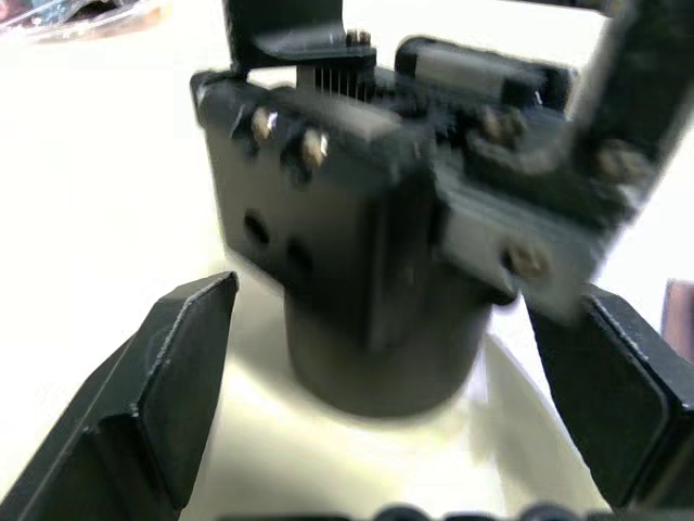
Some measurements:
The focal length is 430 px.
1. Is pixel (495, 201) less than 5 centimetres from the camera?
(a) Yes (b) No
(b)
2. What's the distance between pixel (611, 245) and pixel (495, 201)?
1.6 centimetres.
3. Can you measure pixel (304, 351) to pixel (367, 149)?
(a) 9.8 centimetres (b) 5.0 centimetres
(b)
4. Is pixel (304, 351) set back farther from the camera than pixel (652, 479)?
(a) No (b) Yes
(b)
5. What is the depth value of pixel (611, 245)?
(a) 2.1 centimetres (b) 5.7 centimetres (c) 3.5 centimetres (d) 1.3 centimetres
(b)
6. Estimate the camera's range to pixel (420, 258).
(a) 43.5 centimetres (b) 6.5 centimetres (c) 23.0 centimetres (d) 12.2 centimetres
(b)
7. Checking: how far is pixel (420, 258) from pixel (652, 479)?
(a) 4.6 centimetres (b) 14.2 centimetres (c) 8.1 centimetres
(a)
